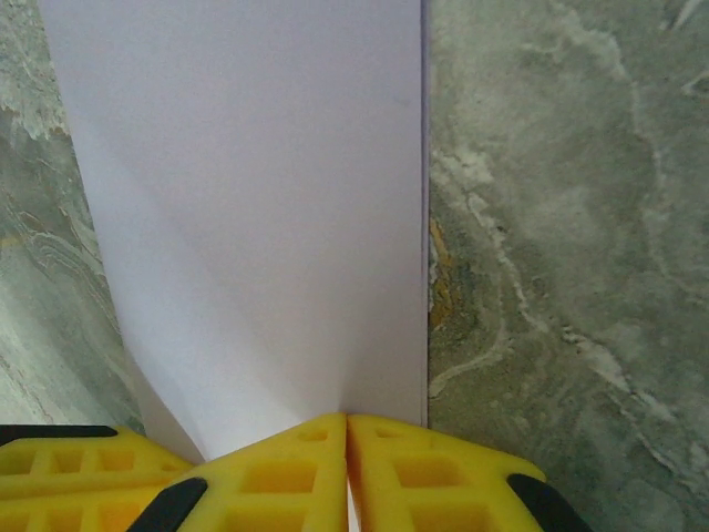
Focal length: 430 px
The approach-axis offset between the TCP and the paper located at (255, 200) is 0.6 inches.
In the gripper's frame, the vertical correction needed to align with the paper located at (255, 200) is 1.9 inches up.
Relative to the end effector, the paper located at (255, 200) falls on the left.
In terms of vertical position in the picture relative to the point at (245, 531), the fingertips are further up.
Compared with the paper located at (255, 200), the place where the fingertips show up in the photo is lower.
